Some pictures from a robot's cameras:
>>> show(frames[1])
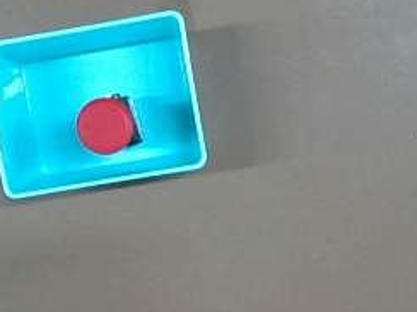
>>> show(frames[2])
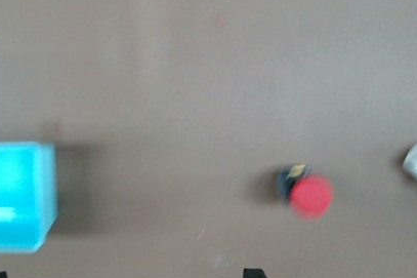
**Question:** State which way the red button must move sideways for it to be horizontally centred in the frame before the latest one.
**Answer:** Right.

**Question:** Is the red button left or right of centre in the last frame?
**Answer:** Right.

